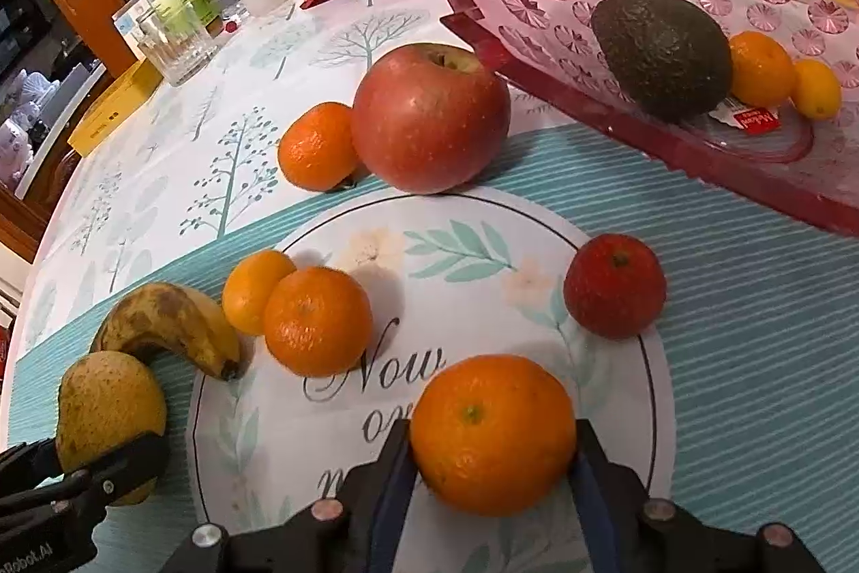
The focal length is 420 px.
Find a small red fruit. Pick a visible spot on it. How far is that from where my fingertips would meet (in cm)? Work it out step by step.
Where the fingertips would meet: at (494, 435), depth ≈ 12.9 cm
Small red fruit: at (615, 295), depth ≈ 11.9 cm
Ahead = object depth − fingertip depth = 11.9 − 12.9 = -1.0 cm
Right of the fingertips ≈ 3.6 cm
Down from the fingertips ≈ -4.4 cm
Distance = √(ahead² + right² + down²) = √((-1.0)² + 3.6² + (-4.4)²) = 5.8 cm
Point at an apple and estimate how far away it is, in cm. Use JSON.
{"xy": [430, 118], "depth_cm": 13.3}
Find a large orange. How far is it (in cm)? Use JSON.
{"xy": [493, 434], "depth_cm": 9.6}
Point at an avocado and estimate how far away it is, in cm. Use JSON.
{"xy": [660, 53], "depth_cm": 13.2}
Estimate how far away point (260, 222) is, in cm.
19.3
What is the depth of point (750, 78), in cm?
14.4
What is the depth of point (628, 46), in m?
0.138
